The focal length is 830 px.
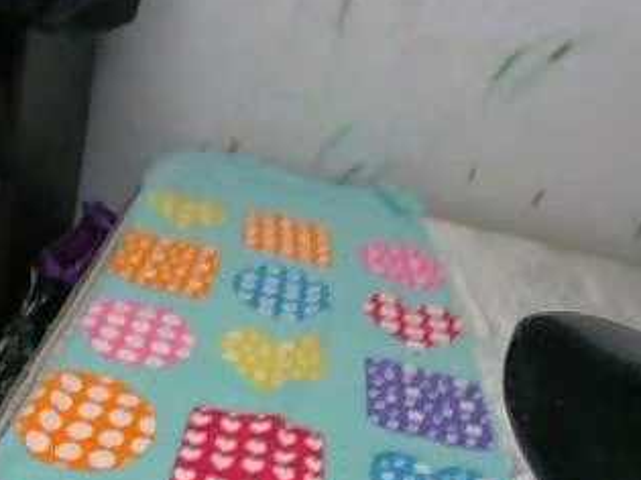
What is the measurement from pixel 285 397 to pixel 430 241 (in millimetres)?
535

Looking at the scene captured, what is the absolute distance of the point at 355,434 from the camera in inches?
31.06

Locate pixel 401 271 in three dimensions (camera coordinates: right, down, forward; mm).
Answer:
(107, 44, 1156)

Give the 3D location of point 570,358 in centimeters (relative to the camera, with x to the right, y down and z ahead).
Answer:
(2.6, 1.3, 9.2)

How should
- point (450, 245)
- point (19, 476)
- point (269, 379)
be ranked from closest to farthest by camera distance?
1. point (19, 476)
2. point (269, 379)
3. point (450, 245)

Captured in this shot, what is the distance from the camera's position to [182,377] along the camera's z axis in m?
0.793

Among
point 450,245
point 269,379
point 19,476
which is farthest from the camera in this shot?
point 450,245

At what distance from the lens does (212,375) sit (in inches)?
31.93

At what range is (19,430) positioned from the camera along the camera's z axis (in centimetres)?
65.9

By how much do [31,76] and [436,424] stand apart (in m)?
0.646

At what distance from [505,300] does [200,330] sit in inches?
18.81

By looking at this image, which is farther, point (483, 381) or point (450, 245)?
point (450, 245)

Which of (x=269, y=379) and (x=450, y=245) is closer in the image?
(x=269, y=379)

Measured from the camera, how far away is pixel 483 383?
3.110 feet

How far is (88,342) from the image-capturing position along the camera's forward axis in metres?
0.798

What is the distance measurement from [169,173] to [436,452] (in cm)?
63.8

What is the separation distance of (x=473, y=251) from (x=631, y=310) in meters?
0.234

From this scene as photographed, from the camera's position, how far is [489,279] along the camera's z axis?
1.229 metres

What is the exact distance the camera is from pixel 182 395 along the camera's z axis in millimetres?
765

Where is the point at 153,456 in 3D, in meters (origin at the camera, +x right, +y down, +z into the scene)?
(-0.138, 0.181, 0.677)

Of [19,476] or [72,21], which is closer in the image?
[19,476]

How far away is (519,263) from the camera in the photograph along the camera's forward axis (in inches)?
52.07

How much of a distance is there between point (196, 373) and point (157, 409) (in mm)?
78
